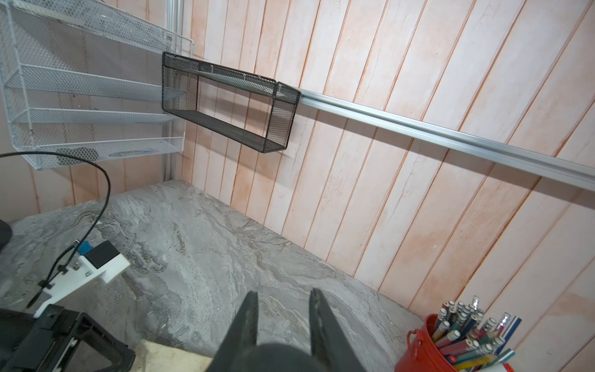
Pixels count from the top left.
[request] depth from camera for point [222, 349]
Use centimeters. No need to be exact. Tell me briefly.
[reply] In this image, the depth of point [222, 349] is roughly 6 centimeters.
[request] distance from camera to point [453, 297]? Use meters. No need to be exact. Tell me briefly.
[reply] Along the camera's viewing axis, point [453, 297] is 0.46 meters out.
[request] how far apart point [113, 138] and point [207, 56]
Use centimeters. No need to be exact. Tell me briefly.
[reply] The actual distance between point [113, 138] and point [207, 56] is close to 34 centimeters.
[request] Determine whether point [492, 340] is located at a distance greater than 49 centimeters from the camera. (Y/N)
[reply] N
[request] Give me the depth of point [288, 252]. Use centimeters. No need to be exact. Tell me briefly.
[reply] Point [288, 252] is at a depth of 58 centimeters.
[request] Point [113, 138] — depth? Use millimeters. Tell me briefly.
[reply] From where the picture was taken, point [113, 138] is about 546 millimeters away.
